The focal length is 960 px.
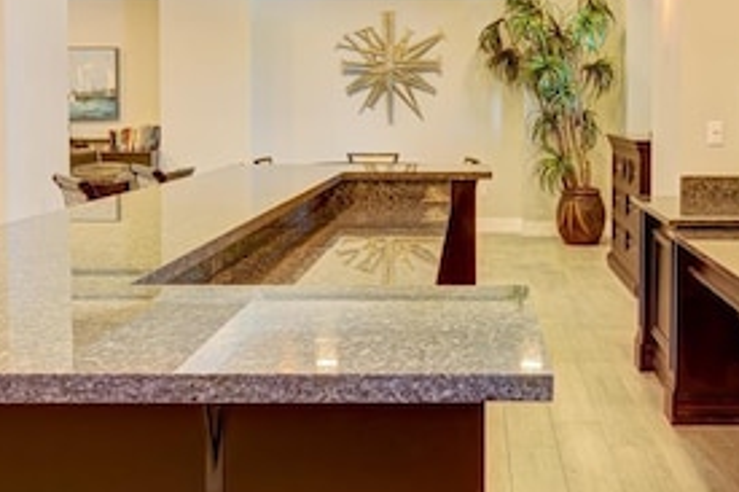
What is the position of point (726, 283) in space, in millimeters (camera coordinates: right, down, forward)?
(1132, 121, 2959)

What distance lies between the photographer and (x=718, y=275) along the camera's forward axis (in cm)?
307

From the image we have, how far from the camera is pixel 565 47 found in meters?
8.57

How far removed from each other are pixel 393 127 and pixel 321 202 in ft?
17.8

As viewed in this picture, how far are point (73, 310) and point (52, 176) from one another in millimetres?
3733

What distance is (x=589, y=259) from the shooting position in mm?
7947

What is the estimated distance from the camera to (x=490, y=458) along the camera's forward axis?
3602mm

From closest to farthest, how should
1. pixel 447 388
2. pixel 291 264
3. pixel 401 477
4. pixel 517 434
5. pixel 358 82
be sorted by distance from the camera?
1. pixel 447 388
2. pixel 401 477
3. pixel 291 264
4. pixel 517 434
5. pixel 358 82

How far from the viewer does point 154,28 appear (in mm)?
10133

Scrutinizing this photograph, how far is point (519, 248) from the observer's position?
338 inches

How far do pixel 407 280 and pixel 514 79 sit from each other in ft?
22.2

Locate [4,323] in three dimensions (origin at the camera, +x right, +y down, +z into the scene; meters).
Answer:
(-0.55, 0.11, 1.56)

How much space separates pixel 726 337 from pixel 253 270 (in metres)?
1.99

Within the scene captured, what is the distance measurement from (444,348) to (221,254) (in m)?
1.31

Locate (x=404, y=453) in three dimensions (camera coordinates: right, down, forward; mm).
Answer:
(58, 311, 1502)

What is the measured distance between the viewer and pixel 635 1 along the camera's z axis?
7.90m

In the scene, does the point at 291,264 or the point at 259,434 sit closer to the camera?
the point at 259,434

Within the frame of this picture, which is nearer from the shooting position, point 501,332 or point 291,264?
point 501,332

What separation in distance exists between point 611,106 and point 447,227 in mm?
5286

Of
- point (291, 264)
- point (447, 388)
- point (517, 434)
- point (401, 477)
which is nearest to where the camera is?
point (447, 388)

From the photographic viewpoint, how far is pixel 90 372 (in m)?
1.29

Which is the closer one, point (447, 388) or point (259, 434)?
point (447, 388)

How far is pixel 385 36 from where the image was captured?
9542 millimetres
